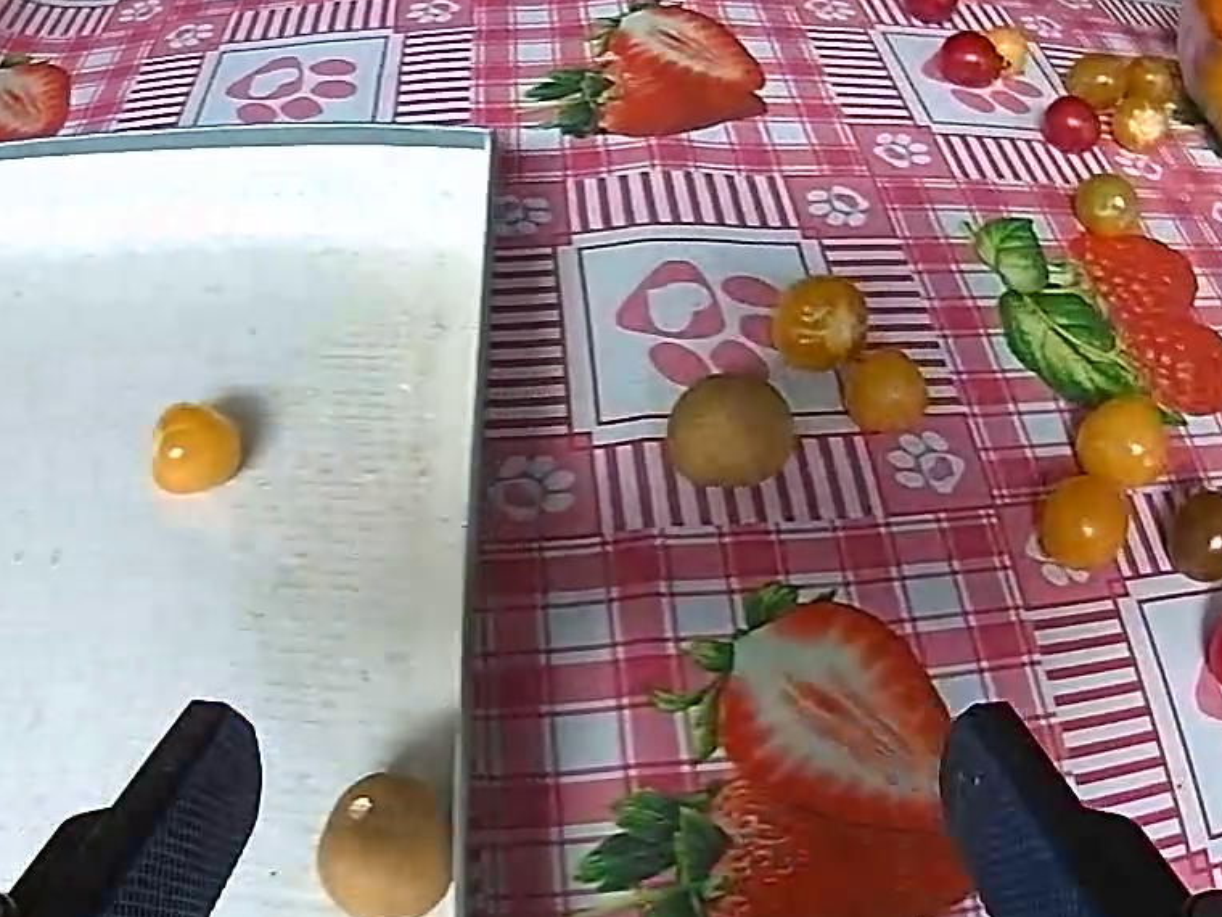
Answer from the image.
<question>If this photo were flipped vertically, top to bottom, would the yellow berry be on the right or left side of the longan?</question>
<answer>left</answer>
<question>Tallying items from right to left across the image, does the longan get tallied before the yellow berry?</question>
<answer>yes</answer>
